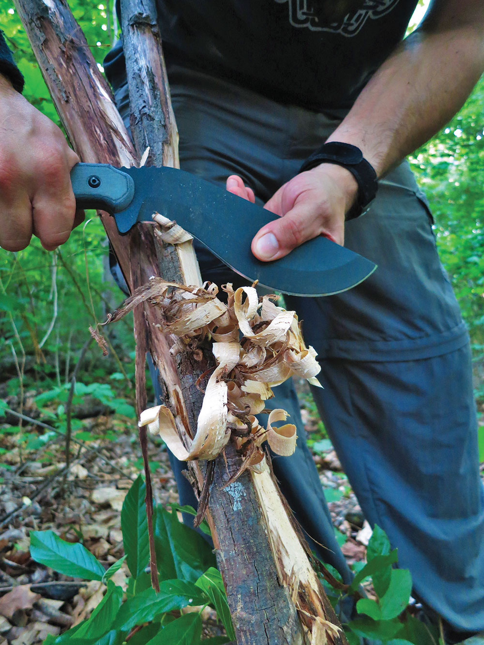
The distance from the camera to the thin twig near x=143, y=433 comes out to 35 centimetres.
The distance between the lens and the black knife blade is 38 centimetres.
From the lens, the spot at pixel x=389, y=358 is about 52 centimetres away.
The distance of the black wristband near x=354, y=168 from the black knife blade near x=218, y=226 is about 15 centimetres.
The 3D distance between the spot at pixel x=311, y=63 and the thin twig near x=143, y=433 comes to 42 centimetres.
